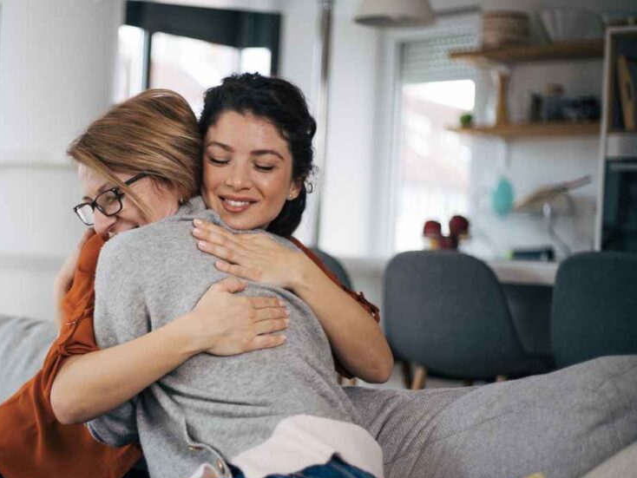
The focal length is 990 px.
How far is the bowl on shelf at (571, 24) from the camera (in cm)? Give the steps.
Opposite edges: (541, 25), (603, 21)
True span ≈ 32.5 cm
Span in the image = √((603 - 541)² + (25 - 21)²) = 62 px
Distance from the camera = focal length · true span / span in the image = 990 · 32.5 / 62 = 519.0 cm
